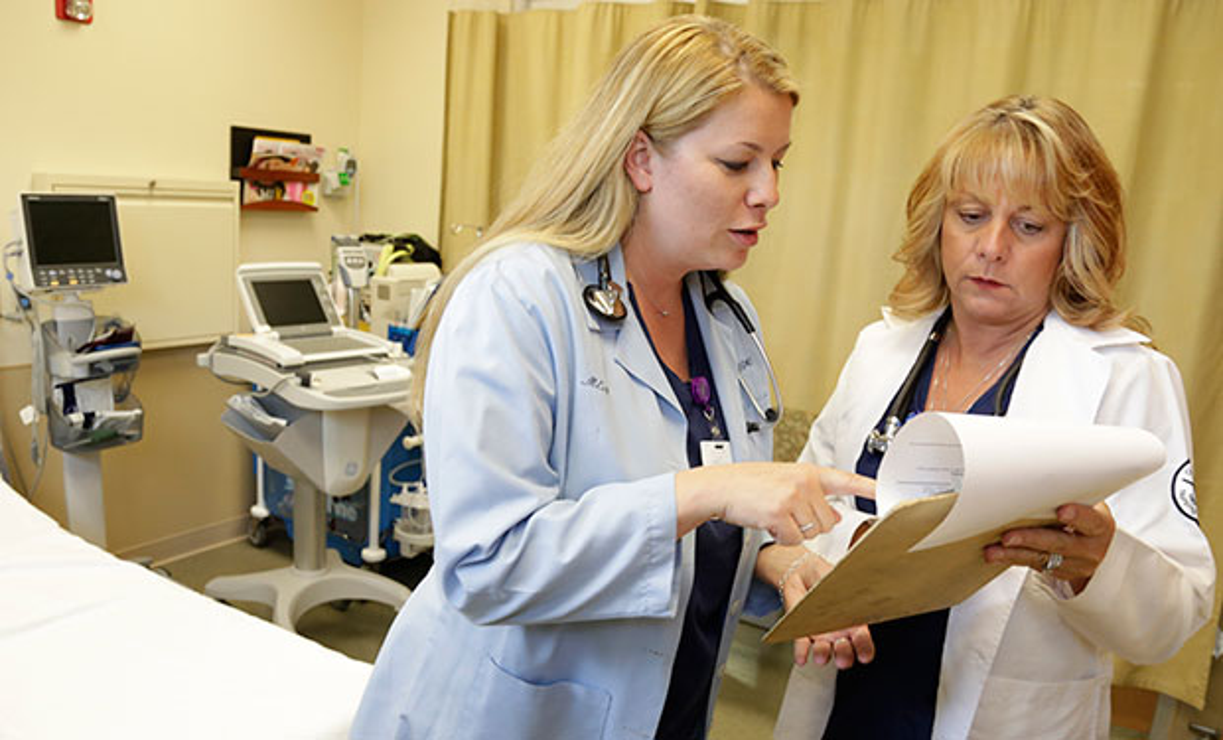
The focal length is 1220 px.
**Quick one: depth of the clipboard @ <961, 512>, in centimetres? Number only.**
84

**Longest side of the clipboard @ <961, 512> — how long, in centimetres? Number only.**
31

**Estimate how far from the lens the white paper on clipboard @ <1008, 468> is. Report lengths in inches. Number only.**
33

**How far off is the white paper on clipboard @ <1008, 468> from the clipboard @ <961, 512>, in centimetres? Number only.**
4

